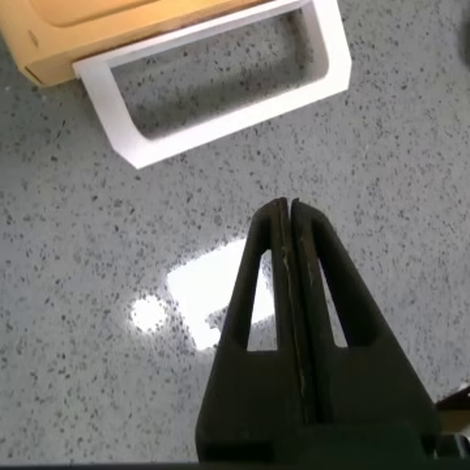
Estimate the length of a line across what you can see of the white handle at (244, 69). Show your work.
True span ≈ 14.4 cm
Opposite edges: (99, 118), (344, 36)
Span in pixels = √((344 - 99)² + (118 - 36)²) = 258 px
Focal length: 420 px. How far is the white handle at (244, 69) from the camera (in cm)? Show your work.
Distance = focal length · true span / span in pixels = 420 · 14.4 / 258 = 23.4 cm
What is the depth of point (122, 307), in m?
0.27
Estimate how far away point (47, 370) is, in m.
0.26
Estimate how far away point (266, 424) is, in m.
0.07
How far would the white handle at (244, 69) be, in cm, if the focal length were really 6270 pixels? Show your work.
Distance = focal length · true span / span in pixels = 6270 · 14.4 / 258 = 350.0 cm
